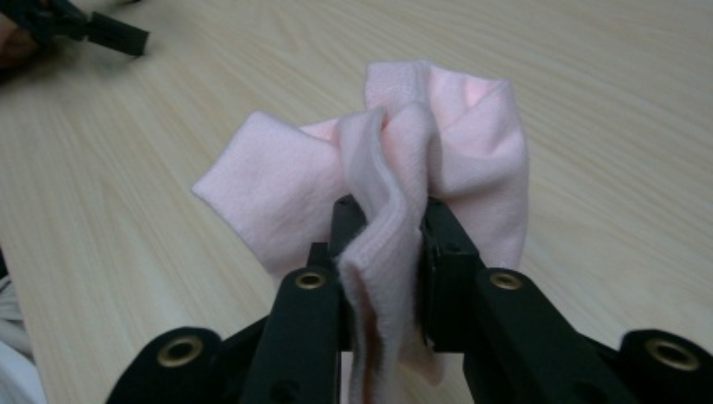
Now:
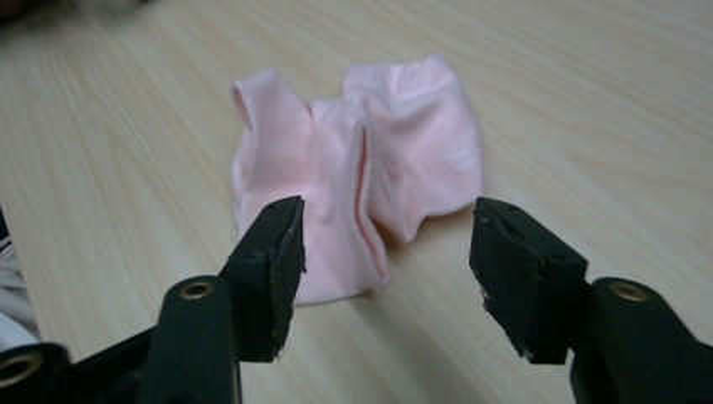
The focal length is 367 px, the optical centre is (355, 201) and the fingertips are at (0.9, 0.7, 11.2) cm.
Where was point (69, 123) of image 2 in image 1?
[66, 172]
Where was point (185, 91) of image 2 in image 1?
[172, 143]
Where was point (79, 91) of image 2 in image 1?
[76, 142]
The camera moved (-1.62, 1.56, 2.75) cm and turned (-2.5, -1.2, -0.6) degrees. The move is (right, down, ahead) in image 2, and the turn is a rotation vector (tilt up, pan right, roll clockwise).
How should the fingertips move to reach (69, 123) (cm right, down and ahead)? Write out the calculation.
Same point in image 1: (66, 172)
Lens distortion: small
Corrected for the turn = (66, 172) rotated by (2.5, 1.2, 0.6) degrees = (77, 153)
Disparity in y = 153 - 123 = 30 px
Pixels from centre = 153 - 201 = -48 px
Depth = (focal length * move down - pixels from centre * move ahead) / disparity = (367 * 1.56 - (-48) * 2.75) / 30 = (572.52 - (-132)) / 30 = 704.52 / 30 = 23.5 cm
Right of the camera: about -18.5 cm
Down from the camera: about -5.0 cm
From the fingertips = (right, down, depth) - fingertips = (-18.5, -5.0, 23.5) - (0.9, 0.7, 11.2) = (-19.4, -5.7, 12.3) cm
Is that point where the fingertips would close? no
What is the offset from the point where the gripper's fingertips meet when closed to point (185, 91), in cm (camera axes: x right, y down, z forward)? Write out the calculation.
Same point in image 1: (172, 143)
Lens distortion: small
Corrected for the turn = (172, 143) rotated by (2.5, 1.2, 0.6) degrees = (181, 125)
Disparity in y = 125 - 91 = 34 px
Pixels from centre = 125 - 201 = -76 px
Depth = (focal length * move down - pixels from centre * move ahead) / disparity = (367 * 1.56 - (-76) * 2.75) / 34 = (572.52 - (-209)) / 34 = 781.52 / 34 = 23.0 cm
Right of the camera = (x - centre x) * depth / focal length = (185 - 355) * 23.0 / 367 = -10.7 cm
Down from the camera = (y - centre y) * depth / focal length = (91 - 201) * 23.0 / 367 = -6.9 cm
From the fingertips = (right, down, depth) - fingertips = (-10.7, -6.9, 23.0) - (0.9, 0.7, 11.2) = (-11.6, -7.6, 11.8) cm
Is that point where the fingertips would close? no
